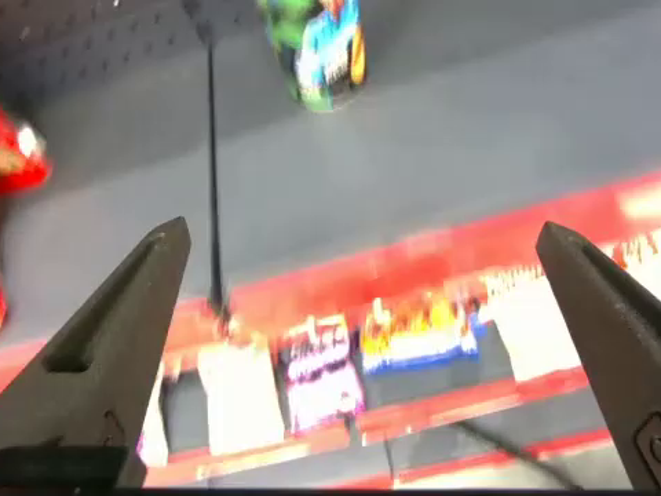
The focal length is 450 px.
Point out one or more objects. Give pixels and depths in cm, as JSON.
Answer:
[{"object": "green can", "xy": [321, 50], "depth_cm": 31.8}]

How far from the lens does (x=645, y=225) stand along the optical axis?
272mm

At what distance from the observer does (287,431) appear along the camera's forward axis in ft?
2.097

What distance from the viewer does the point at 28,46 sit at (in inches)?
17.62

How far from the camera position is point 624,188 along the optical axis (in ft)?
0.856

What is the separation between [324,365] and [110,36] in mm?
483

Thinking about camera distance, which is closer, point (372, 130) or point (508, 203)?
point (508, 203)

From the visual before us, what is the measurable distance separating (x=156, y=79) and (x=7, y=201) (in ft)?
0.589

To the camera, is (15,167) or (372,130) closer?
(372,130)

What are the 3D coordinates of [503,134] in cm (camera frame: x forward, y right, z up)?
(30.3, 11.6, 7.6)

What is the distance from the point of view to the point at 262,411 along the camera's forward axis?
0.649 m

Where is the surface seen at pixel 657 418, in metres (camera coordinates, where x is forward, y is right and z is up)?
(0.080, 0.059, -0.031)

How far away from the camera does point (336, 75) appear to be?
33.8cm

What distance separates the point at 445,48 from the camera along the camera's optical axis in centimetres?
36.4

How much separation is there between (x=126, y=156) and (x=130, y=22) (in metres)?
0.148

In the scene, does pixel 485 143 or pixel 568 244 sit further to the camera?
pixel 485 143

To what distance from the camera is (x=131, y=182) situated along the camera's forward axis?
378 millimetres

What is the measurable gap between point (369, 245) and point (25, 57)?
418 mm
